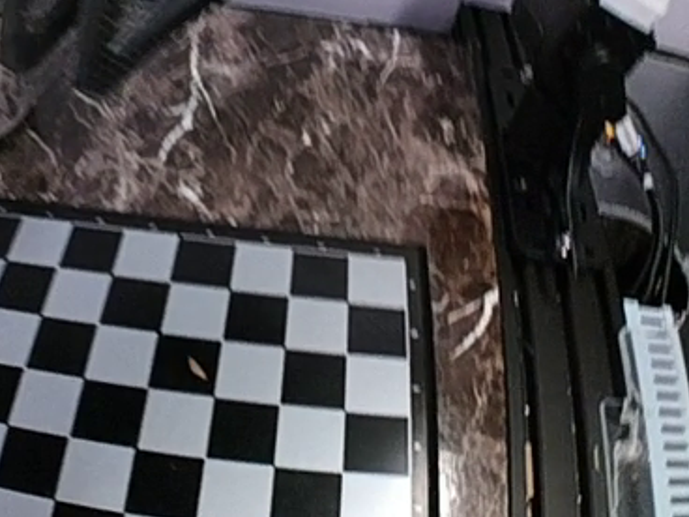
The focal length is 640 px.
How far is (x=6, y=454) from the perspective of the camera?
260 millimetres

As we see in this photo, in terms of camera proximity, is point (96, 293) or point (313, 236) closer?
point (96, 293)

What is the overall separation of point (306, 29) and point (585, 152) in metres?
0.258

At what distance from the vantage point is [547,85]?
0.370 m

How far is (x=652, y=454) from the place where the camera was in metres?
0.330

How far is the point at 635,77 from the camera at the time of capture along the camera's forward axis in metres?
0.561

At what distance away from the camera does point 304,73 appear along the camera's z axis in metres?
0.486

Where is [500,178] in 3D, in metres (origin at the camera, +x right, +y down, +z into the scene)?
(0.111, -0.055, 0.444)

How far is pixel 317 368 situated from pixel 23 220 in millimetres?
189

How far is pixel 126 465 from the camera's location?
0.887 feet

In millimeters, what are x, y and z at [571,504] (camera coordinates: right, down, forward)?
(121, 129, 309)

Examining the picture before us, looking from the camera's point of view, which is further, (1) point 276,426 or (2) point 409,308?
(2) point 409,308

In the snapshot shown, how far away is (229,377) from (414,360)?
3.74 inches

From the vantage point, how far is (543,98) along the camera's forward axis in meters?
0.395

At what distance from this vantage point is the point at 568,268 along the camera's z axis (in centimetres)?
40.3

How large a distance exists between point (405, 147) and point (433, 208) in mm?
58

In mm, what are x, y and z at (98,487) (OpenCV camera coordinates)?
(-108, 104, 261)

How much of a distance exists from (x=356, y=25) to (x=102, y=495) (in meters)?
0.437

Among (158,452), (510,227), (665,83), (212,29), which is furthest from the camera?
(665,83)

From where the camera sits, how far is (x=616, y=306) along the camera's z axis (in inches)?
15.40

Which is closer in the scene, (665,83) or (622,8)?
(622,8)

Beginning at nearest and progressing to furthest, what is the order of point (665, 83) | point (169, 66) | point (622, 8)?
point (622, 8)
point (169, 66)
point (665, 83)

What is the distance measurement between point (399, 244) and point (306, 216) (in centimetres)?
6.3
